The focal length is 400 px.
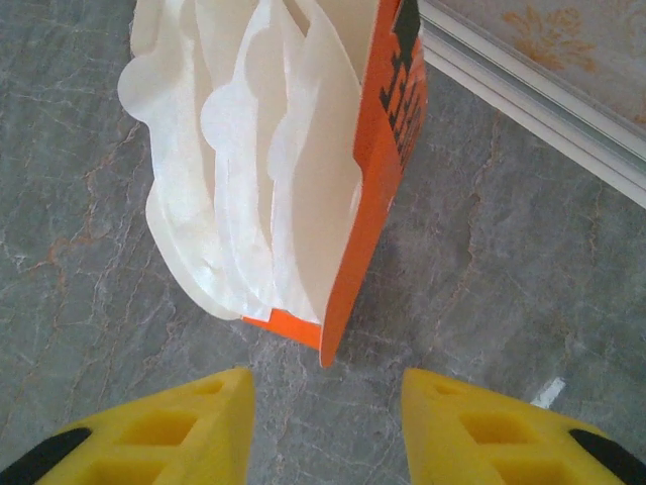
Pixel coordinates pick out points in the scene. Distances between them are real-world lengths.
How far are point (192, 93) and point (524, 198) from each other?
0.165 metres

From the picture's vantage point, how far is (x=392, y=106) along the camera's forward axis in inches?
4.38

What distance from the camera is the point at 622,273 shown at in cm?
19.2

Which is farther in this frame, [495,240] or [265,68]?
[495,240]

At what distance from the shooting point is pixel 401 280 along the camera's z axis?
20.3 cm

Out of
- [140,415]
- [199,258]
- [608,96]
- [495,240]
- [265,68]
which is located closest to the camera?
[140,415]

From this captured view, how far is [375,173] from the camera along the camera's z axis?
0.392ft

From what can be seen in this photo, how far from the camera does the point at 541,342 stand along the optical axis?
194 millimetres

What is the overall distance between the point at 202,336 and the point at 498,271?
0.520 ft

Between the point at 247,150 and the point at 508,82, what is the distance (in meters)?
0.162

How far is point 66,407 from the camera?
0.220 meters

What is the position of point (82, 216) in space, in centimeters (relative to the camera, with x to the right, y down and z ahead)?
(-14.0, -1.3, 22.3)

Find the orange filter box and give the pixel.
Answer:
[389,152]

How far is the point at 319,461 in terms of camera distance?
20.4 cm

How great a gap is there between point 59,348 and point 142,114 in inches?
7.08

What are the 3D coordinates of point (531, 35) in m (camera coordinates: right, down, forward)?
(0.116, -0.116, 0.223)

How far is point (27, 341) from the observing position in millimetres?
224

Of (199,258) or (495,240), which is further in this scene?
(495,240)
